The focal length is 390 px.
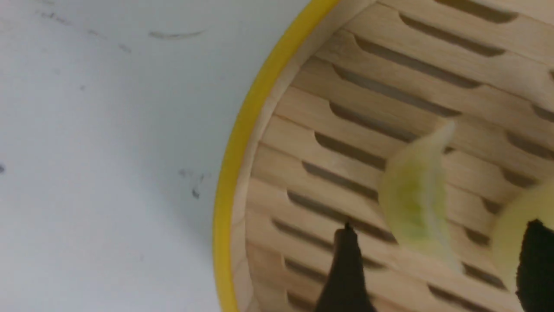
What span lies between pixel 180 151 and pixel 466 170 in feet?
0.44

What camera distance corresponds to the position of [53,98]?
8.18 inches

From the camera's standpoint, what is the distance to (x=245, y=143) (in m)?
0.14

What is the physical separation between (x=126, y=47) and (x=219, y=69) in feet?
0.16

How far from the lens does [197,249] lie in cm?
20.6

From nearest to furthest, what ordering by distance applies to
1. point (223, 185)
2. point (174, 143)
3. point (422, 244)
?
point (223, 185), point (422, 244), point (174, 143)

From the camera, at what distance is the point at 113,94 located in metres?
0.20

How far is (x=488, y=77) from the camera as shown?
0.510ft

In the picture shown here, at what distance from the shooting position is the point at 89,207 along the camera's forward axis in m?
0.21

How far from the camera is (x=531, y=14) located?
0.15 metres

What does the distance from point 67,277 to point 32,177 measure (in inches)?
2.25

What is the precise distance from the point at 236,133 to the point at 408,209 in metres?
0.08

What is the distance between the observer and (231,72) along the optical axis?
0.20 metres

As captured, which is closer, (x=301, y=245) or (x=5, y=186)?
(x=301, y=245)

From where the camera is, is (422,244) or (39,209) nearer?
(422,244)

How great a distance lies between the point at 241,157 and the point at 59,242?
0.14 m

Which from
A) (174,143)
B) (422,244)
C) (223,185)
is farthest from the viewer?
(174,143)

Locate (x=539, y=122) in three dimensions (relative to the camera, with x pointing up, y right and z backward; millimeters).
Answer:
(16, 99, -154)

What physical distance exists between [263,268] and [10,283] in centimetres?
15.2

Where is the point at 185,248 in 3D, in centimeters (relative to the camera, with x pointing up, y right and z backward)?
(-4.5, -5.2, -20.6)

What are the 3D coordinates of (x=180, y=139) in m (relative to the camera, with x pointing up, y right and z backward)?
(0.012, -0.054, -0.203)

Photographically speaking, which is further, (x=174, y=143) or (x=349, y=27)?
(x=174, y=143)

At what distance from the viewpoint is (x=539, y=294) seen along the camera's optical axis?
98 millimetres
